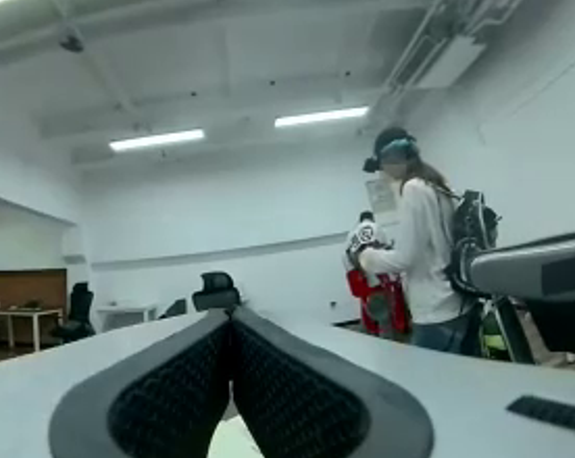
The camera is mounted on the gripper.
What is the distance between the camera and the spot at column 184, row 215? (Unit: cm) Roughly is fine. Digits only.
486

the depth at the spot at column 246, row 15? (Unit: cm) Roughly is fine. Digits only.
240

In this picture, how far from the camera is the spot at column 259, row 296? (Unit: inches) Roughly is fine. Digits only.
197

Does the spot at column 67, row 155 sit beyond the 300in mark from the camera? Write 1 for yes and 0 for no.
0

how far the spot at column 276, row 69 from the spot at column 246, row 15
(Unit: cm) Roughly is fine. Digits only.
123

